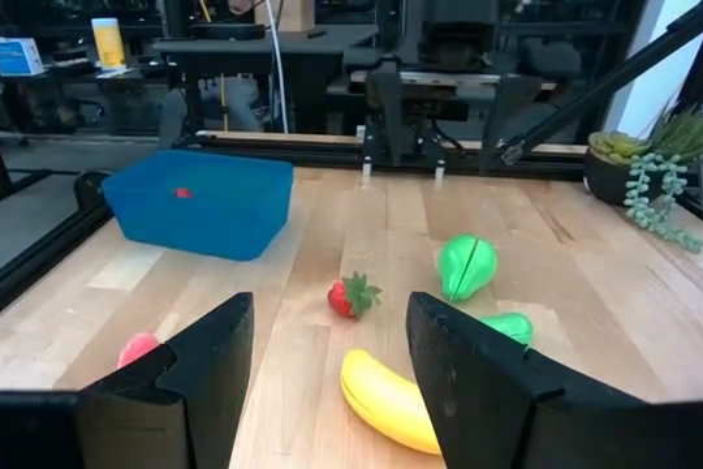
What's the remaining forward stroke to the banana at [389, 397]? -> 10.8 cm
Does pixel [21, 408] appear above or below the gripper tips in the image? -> below
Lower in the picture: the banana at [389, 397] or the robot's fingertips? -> the banana at [389, 397]
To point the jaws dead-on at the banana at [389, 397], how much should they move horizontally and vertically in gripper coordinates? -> right by 4.6 cm and down by 12.0 cm
